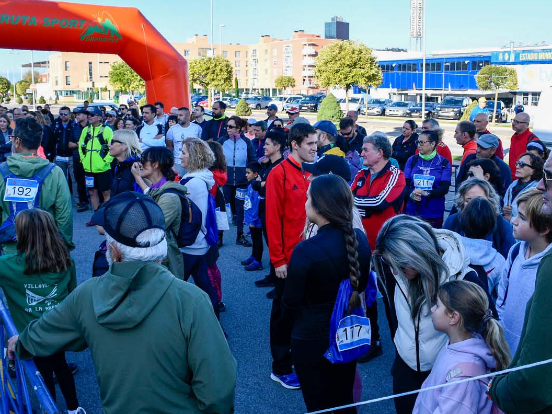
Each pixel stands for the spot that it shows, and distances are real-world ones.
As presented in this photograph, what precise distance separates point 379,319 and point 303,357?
2.80 meters

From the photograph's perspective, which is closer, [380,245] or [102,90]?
[380,245]

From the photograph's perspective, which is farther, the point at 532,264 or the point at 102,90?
the point at 102,90

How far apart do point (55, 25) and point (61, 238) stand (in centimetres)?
1228

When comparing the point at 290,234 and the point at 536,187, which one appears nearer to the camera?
the point at 536,187

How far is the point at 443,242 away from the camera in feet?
9.10

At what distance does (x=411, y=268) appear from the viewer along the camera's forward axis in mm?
2639

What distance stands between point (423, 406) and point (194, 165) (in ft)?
10.2

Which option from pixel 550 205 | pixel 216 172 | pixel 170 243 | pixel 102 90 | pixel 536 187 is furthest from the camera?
pixel 102 90

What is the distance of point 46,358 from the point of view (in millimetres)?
3708

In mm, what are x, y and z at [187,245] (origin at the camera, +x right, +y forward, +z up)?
(-723, 4593, -319)

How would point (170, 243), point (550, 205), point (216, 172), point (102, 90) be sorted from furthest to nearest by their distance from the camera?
point (102, 90) → point (216, 172) → point (170, 243) → point (550, 205)

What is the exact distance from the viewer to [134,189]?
6.19 m

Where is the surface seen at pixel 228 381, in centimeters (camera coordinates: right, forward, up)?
(-17, 204, -64)

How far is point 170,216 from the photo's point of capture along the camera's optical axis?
4058mm

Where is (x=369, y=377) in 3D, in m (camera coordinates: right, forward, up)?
(0.75, 4.41, -1.37)

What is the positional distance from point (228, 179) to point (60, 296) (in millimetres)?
4651

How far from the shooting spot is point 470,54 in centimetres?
6425

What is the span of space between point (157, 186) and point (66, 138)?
7951 mm

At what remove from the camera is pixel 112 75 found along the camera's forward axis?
2468 inches

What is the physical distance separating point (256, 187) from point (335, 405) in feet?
13.1

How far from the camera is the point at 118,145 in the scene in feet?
21.7

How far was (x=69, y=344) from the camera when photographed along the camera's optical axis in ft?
7.08
